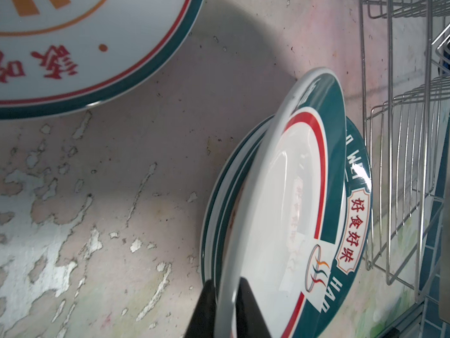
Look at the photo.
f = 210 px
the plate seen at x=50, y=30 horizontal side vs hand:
Left.
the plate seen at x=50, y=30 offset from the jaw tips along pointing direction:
0.038 metres.
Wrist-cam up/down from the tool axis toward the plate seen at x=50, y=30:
Up.
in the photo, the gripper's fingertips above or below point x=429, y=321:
Above.
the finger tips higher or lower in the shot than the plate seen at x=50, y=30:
Lower.
